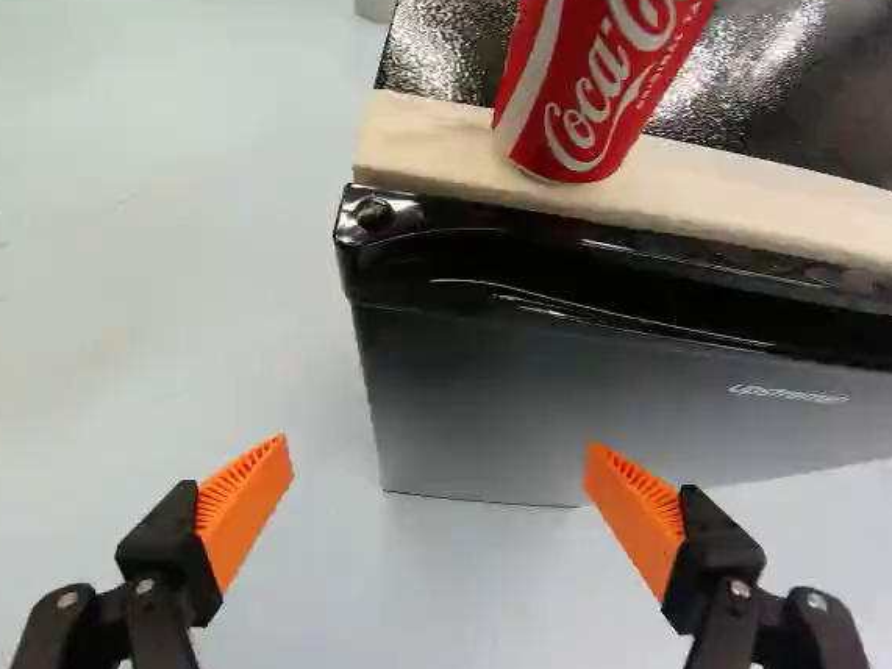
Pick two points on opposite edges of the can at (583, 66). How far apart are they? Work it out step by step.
Actual size ≈ 5.9 cm
Endpoints: (509, 49), (667, 86)
Apparent size = √((667 - 509)² + (86 - 49)²) = 162 px
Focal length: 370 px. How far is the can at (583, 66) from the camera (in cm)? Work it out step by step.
Depth = focal length · actual size / apparent size = 370 · 5.9 / 162 = 13.5 cm
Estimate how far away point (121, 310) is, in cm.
92.4
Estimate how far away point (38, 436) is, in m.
0.779
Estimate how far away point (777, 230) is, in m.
0.162
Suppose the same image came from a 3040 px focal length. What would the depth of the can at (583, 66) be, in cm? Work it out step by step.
Depth = focal length · actual size / apparent size = 3040 · 5.9 / 162 = 110.7 cm
